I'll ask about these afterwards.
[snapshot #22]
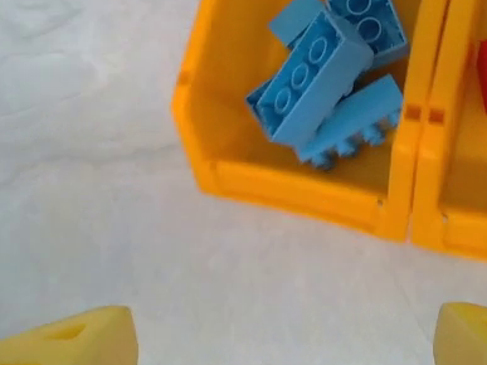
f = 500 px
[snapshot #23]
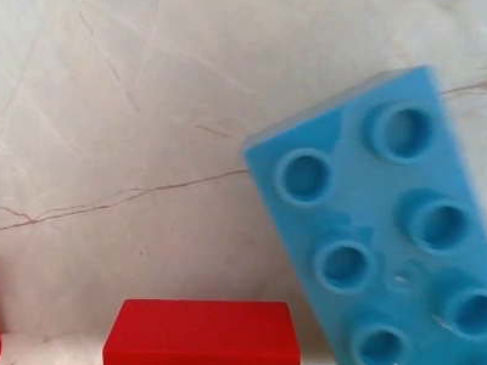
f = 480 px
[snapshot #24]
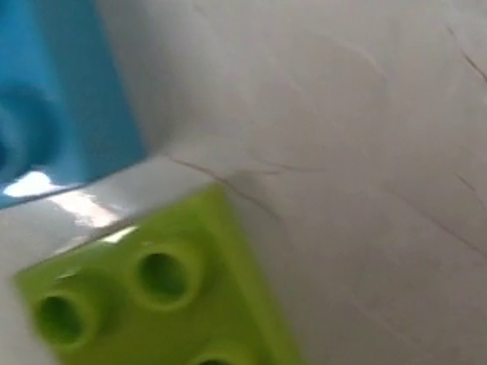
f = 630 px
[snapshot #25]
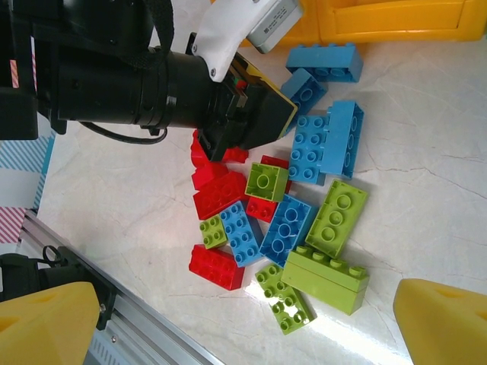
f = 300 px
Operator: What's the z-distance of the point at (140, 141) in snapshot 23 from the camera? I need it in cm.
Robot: 9.8
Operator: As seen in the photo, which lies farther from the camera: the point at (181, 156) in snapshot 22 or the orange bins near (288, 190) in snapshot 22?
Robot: point at (181, 156) in snapshot 22
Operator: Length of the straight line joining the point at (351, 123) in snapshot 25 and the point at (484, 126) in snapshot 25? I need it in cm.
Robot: 9.4
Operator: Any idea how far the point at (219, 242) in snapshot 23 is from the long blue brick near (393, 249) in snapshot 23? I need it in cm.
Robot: 3.6
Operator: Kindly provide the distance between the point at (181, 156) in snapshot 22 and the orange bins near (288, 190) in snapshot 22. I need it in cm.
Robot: 10.2
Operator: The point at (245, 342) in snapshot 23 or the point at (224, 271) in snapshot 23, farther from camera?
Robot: point at (224, 271) in snapshot 23
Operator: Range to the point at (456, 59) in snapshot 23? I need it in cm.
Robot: 9.6
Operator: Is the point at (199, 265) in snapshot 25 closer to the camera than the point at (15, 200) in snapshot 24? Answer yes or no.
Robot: No.
